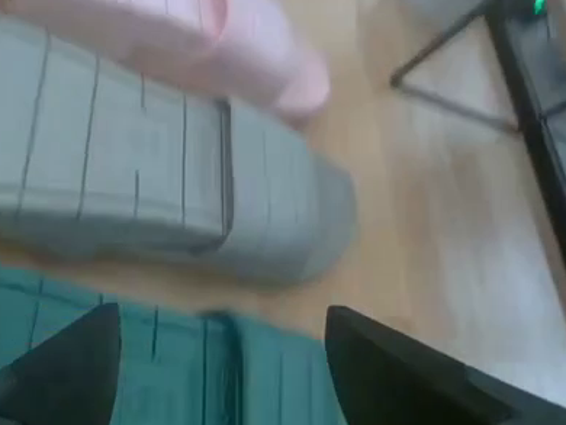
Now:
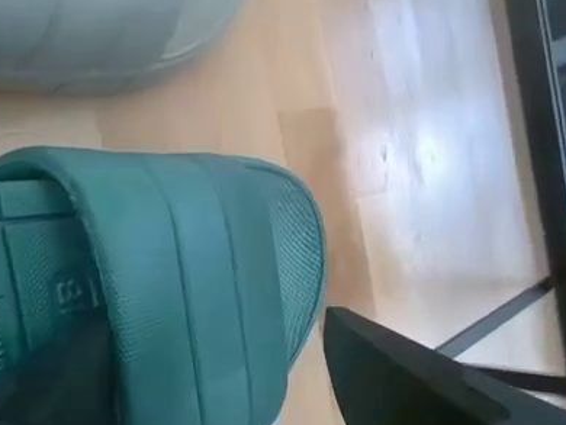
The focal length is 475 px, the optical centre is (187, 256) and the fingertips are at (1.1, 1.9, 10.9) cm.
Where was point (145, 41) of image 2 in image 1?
[294, 265]
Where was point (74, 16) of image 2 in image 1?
[268, 248]
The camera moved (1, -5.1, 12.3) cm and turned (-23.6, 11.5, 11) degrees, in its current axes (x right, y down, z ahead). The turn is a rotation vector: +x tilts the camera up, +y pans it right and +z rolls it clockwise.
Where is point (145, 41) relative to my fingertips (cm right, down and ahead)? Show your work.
Same point in image 1: (294, 265)
Lens distortion: small
With the camera's turn undone = (294, 265) rotated by (23.6, -11.5, -11) degrees = (181, 49)
Disparity in x = 181 - 145 = 36 px
Pixels from centre = 181 - 187 = -6 px
Depth = (focal length · move right - pixels from centre · move ahead) / disparity = (475 · 1 - (-6) · 12.3) / 36 = (475 - (-73.8)) / 36 = 548.8 / 36 = 15.2 cm
Right of the camera = (x - centre x) · depth / focal length = (145 - 187) · 15.2 / 475 = -1.3 cm
Down from the camera = (y - centre y) · depth / focal length = (41 - 256) · 15.2 / 475 = -6.9 cm
From the fingertips = (right, down, depth) - fingertips = (-1.3, -6.9, 15.2) - (1.1, 1.9, 10.9) = (-2.4, -8.8, 4.3) cm
Between the fingers? no
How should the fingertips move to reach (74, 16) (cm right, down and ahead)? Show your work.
Same point in image 1: (268, 248)
Lens distortion: small
With the camera's turn undone = (268, 248) rotated by (23.6, -11.5, -11) degrees = (151, 33)
Disparity in x = 151 - 74 = 77 px
Pixels from centre = 151 - 187 = -36 px
Depth = (focal length · move right - pixels from centre · move ahead) / disparity = (475 · 1 - (-36) · 12.3) / 77 = (475 - (-442.8)) / 77 = 917.8 / 77 = 11.9 cm
Right of the camera = (x - centre x) · depth / focal length = (74 - 187) · 11.9 / 475 = -2.8 cm
Down from the camera = (y - centre y) · depth / focal length = (16 - 256) · 11.9 / 475 = -6.0 cm
From the fingertips = (right, down, depth) - fingertips = (-2.8, -6.0, 11.9) - (1.1, 1.9, 10.9) = (-3.9, -7.9, 1.0) cm
Between the fingers? no
